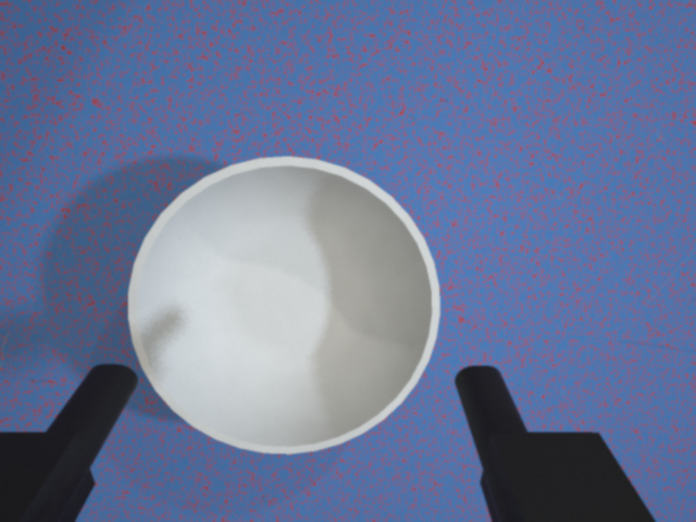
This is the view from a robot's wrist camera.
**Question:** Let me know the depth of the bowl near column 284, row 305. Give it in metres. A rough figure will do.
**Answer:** 0.19 metres

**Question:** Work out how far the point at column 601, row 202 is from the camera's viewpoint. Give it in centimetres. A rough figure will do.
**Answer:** 20 centimetres

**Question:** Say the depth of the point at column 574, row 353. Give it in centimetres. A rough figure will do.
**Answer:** 21 centimetres

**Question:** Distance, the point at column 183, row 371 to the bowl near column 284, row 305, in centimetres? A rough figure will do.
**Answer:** 5 centimetres

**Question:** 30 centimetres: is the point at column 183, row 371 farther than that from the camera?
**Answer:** no

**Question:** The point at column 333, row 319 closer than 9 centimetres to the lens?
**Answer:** no

